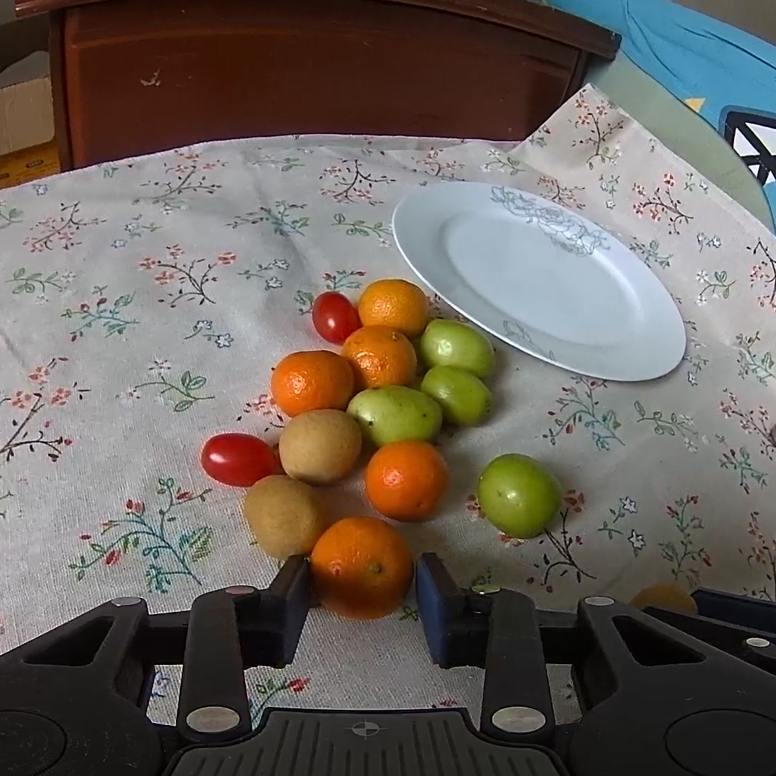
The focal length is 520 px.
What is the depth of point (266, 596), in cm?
11.0
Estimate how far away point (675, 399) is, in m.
0.27
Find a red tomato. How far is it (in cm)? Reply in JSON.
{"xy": [332, 313], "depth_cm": 23.1}
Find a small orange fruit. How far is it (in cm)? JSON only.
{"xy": [360, 559], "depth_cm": 14.9}
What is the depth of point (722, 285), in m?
0.32
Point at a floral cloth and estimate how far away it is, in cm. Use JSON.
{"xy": [61, 336], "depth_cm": 21.5}
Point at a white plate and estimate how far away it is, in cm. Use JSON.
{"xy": [550, 282], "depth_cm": 30.5}
